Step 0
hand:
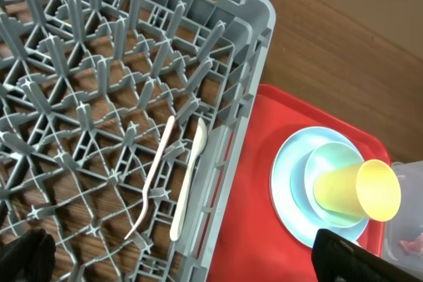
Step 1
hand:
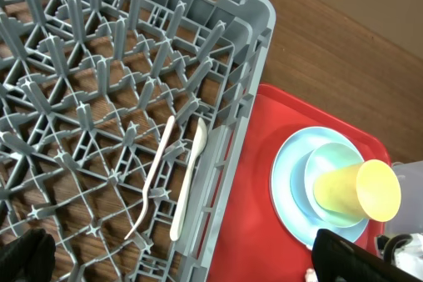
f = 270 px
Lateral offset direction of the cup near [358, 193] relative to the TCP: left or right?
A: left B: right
B: right
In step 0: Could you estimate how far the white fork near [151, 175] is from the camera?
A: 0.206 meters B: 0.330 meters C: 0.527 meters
B: 0.330 meters
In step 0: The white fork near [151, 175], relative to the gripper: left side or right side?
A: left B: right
A: left
